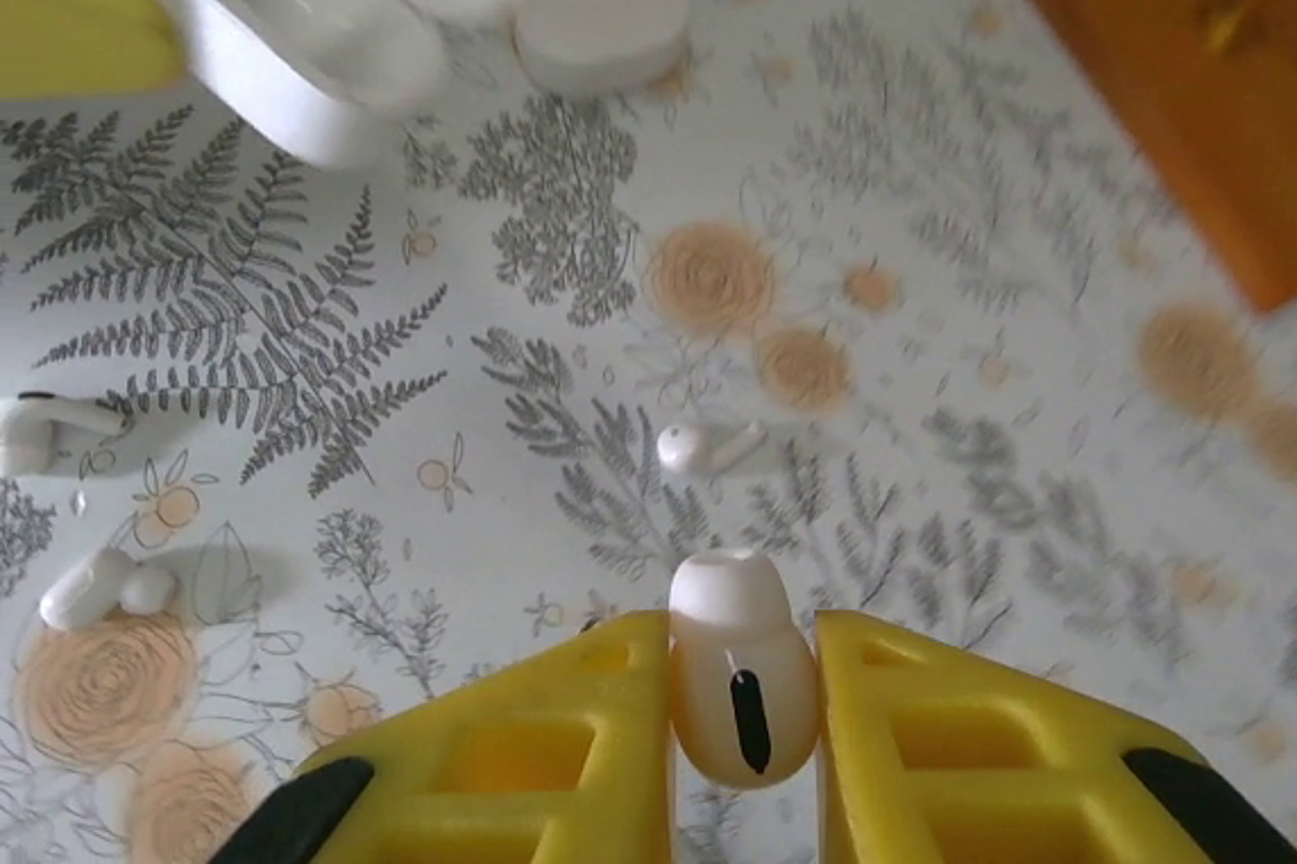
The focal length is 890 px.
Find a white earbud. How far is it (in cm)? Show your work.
Position in the image: (731, 638)
Edges: (738, 552), (749, 788)
Size in pixels = sqrt((749 - 738)^2 + (788 - 552)^2) = 236 px
Physical size: about 2.2 cm
Distance = focal length * physical size / size in pixels = 890 * 2.2 / 236 = 8.3 cm
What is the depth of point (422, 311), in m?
0.27
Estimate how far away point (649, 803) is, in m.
0.06
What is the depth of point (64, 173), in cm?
26.8
